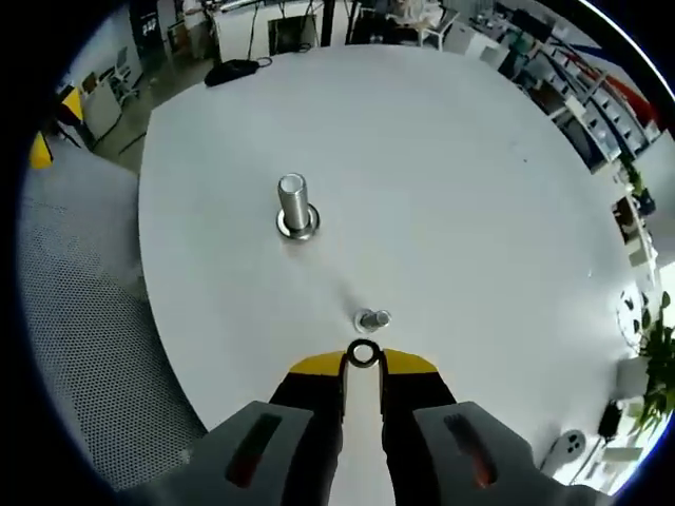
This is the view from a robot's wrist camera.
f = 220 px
the surface at [543, 247] camera distance (mm): 243
3D distance between the surface at [325, 376] and the surface at [408, 358] (mm): 39
the surface at [275, 260] depth estimate (mm): 183
